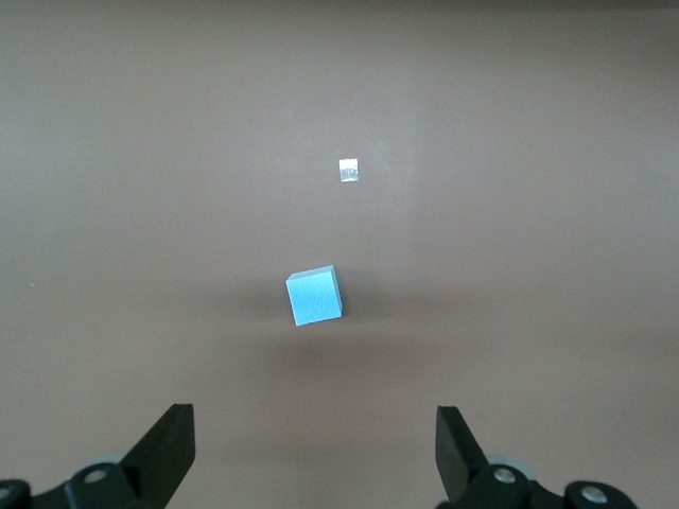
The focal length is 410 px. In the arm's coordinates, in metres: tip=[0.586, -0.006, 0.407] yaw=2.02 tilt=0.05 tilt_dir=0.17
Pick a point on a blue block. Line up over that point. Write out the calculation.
Blue block: pixel (312, 288)
Where the gripper would land: (340, 262)
Gap right in the picture ~ -0.034 m
Gap up in the picture ~ -0.025 m
Picture right, in the arm's axes = (cos(yaw), sin(yaw)) = (cos(2.02), sin(2.02)) = (-0.434, 0.901)
Picture up, in the arm's axes = (-sin(yaw), cos(yaw)) = (-0.901, -0.434)
Move = gap right * picture right + gap up * picture up = -0.034 * (-0.434, 0.901) + (-0.025) * (-0.901, -0.434) = (0.037, -0.020) m
Goal = tip + move = (0.586, -0.006) + (0.037, -0.020) = (0.623, -0.026) m
Distance to move = sqrt(0.037**2 + (-0.020)**2) = 0.042 m
Lined up before moving (within 0.02 m)? 0.042 >= 0.02, so no
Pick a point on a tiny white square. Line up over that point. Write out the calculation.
Tiny white square: pixel (347, 164)
Where the gripper would land: (340, 262)
Gap right in the picture ~ 0.012 m
Gap up in the picture ~ 0.134 m
Picture right, in the arm's axes = (cos(yaw), sin(yaw)) = (cos(2.02), sin(2.02)) = (-0.434, 0.901)
Picture up, in the arm's axes = (-sin(yaw), cos(yaw)) = (-0.901, -0.434)
Move = gap right * picture right + gap up * picture up = 0.012 * (-0.434, 0.901) + 0.134 * (-0.901, -0.434) = (-0.126, -0.047) m
Goal = tip + move = (0.586, -0.006) + (-0.126, -0.047) = (0.460, -0.053) m
Distance to move = sqrt((-0.126)**2 + (-0.047)**2) = 0.134 m
Lined up before moving (within 0.02 m)? 0.134 >= 0.02, so no
